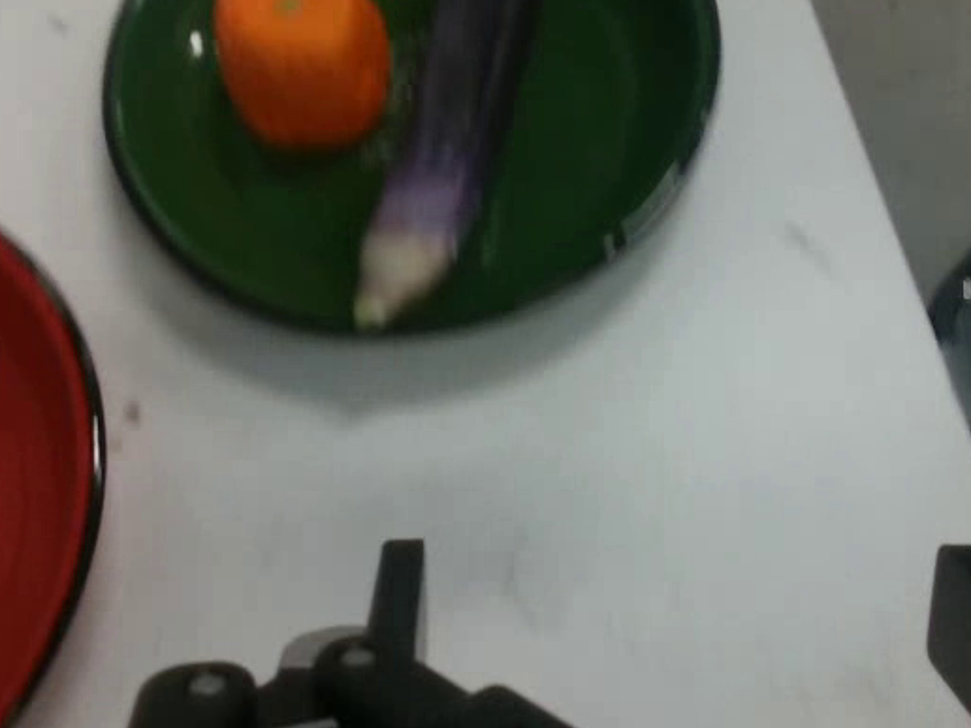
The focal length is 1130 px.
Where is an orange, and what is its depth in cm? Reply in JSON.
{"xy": [302, 32], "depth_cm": 39.7}
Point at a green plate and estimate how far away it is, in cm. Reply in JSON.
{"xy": [264, 224], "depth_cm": 41.5}
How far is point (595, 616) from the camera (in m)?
0.359
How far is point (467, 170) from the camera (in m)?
0.387
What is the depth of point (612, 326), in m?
0.397
